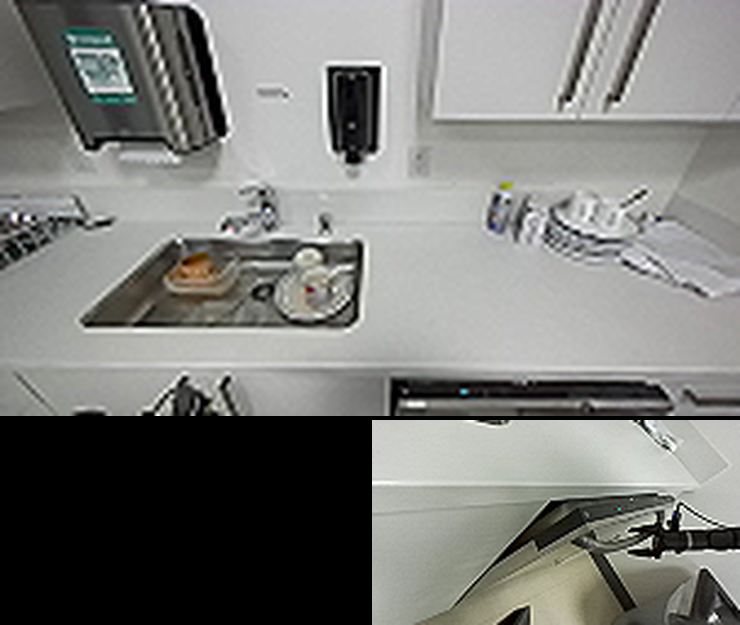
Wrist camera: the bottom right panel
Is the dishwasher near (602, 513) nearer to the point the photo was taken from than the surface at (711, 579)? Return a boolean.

true

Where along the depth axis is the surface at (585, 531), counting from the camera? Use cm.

Approximately 41.6 cm.

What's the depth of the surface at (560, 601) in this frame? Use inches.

Around 52.9 in.

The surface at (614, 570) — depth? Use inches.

I'd estimate 64.8 in.

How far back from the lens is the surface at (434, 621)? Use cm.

Roughly 89.8 cm.

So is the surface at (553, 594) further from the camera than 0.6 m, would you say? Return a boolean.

true

